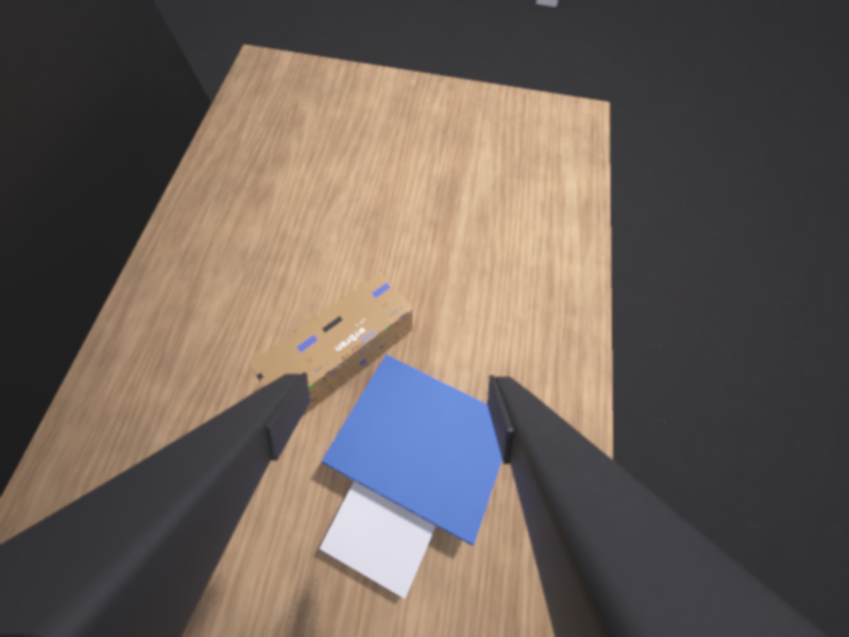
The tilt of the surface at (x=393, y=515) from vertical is 90°.
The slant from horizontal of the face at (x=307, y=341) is 0°.
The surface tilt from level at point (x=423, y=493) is 12°.
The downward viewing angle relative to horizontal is 69°.
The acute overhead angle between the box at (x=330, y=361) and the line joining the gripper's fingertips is 41°.
